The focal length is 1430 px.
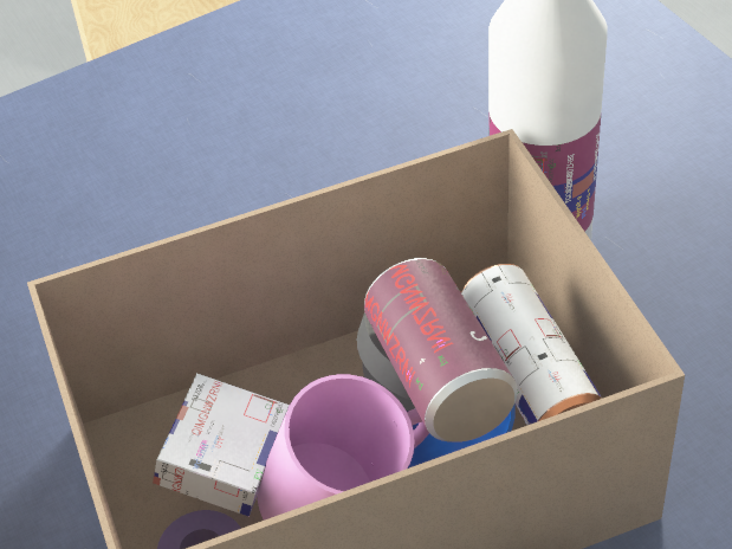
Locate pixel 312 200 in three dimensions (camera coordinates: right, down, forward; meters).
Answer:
(-0.039, -0.055, 1.062)

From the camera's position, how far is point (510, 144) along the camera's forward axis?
43.20 inches

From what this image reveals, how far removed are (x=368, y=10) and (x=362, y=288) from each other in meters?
0.433

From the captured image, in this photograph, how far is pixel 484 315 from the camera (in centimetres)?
101.9

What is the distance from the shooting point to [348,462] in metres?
1.059

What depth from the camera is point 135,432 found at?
44.56 inches

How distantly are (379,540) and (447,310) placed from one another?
158 millimetres

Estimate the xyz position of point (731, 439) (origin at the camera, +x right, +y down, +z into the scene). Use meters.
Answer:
(0.278, 0.125, 1.097)

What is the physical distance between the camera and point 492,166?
3.639 feet

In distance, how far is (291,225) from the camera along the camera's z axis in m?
1.072

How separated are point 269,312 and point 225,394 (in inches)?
4.20

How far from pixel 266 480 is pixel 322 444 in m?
0.075

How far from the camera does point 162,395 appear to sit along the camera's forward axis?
1.153 meters

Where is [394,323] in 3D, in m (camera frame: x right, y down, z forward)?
(0.019, 0.033, 0.973)

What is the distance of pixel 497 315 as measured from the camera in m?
1.011

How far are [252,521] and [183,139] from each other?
1.439 ft

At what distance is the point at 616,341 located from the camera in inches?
39.91
